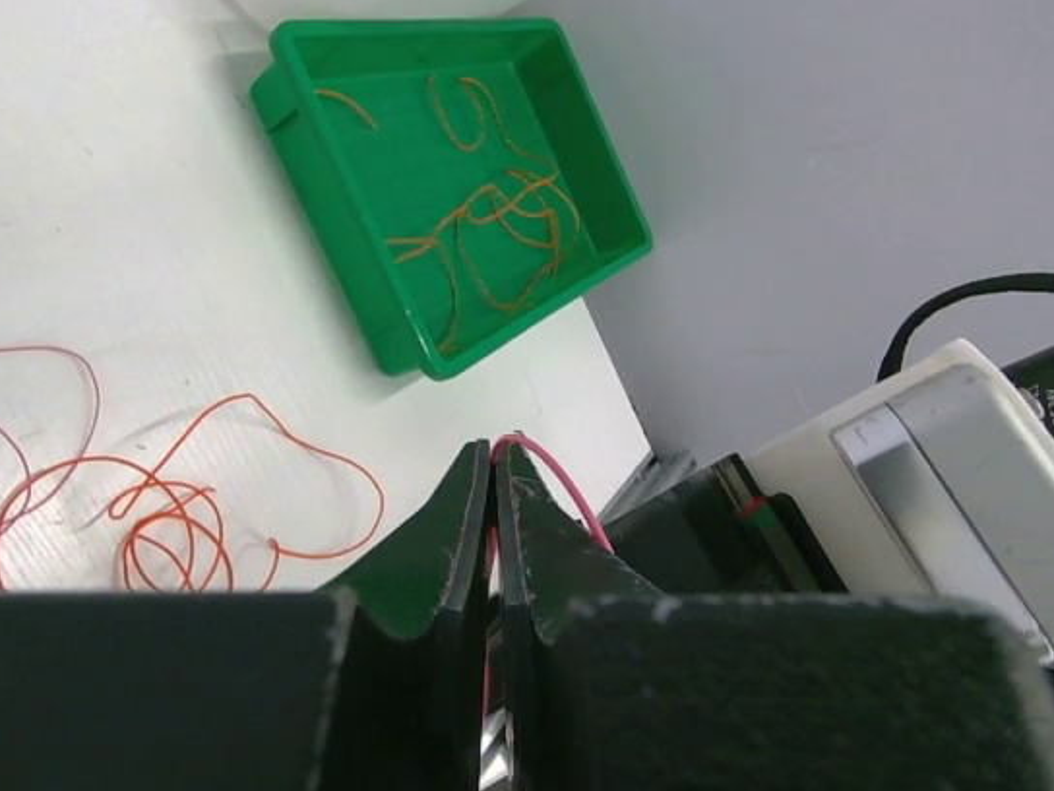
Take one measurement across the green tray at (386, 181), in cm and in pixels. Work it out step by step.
Actual span ≈ 24.4 cm
Opposite edges: (385, 22), (530, 324)
Span in the image = √((530 - 385)² + (324 - 22)²) = 335 px
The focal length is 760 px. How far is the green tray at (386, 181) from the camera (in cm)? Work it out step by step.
Distance = focal length · actual span / span in the image = 760 · 24.4 / 335 = 55.4 cm
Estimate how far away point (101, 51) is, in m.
0.442
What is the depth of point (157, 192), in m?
0.446
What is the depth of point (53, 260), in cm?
39.0
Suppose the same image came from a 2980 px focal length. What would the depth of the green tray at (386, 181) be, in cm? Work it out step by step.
Distance = focal length · actual span / span in the image = 2980 · 24.4 / 335 = 217.1 cm
